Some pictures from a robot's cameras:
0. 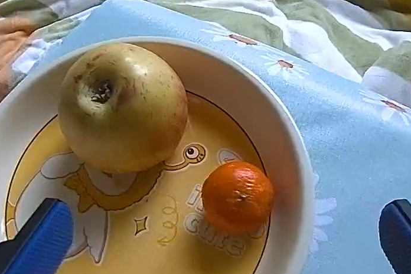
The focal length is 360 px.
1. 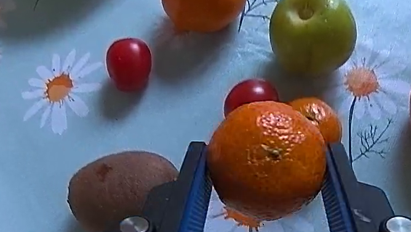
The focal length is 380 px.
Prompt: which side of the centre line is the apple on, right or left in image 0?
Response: Left.

